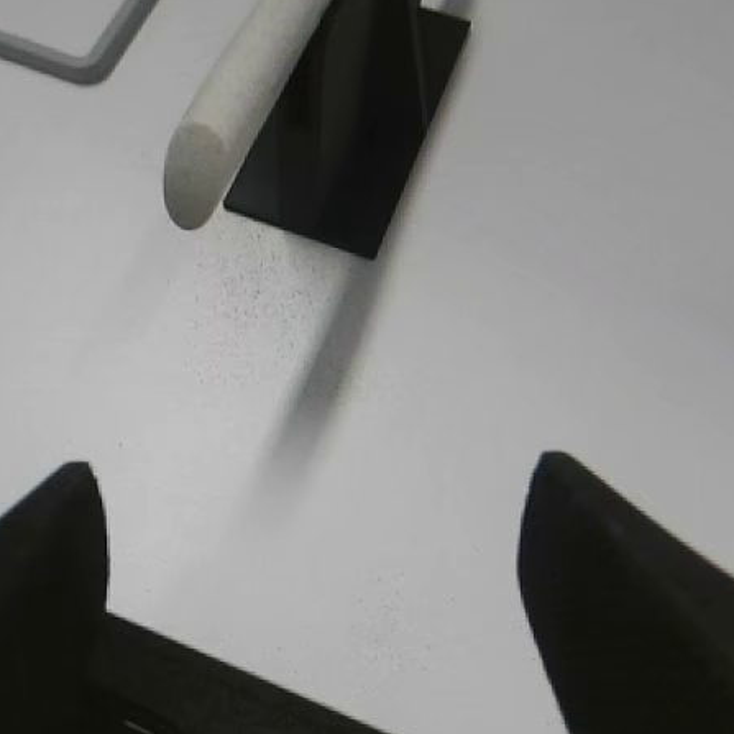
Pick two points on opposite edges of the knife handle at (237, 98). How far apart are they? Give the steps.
True span ≈ 2.1 cm
Edge pixels: (205, 81), (268, 115)
Apparent span = √((268 − 205)² + (115 − 81)²) = 72 px
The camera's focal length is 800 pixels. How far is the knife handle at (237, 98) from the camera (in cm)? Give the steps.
Distance from the camera = focal length × true span / apparent span = 800 × 2.1 / 72 = 23.3 cm
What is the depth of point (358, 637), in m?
0.32
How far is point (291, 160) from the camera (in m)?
0.34
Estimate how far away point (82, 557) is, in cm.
10.6
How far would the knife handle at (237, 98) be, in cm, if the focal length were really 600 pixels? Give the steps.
Distance from the camera = focal length × true span / apparent span = 600 × 2.1 / 72 = 17.5 cm
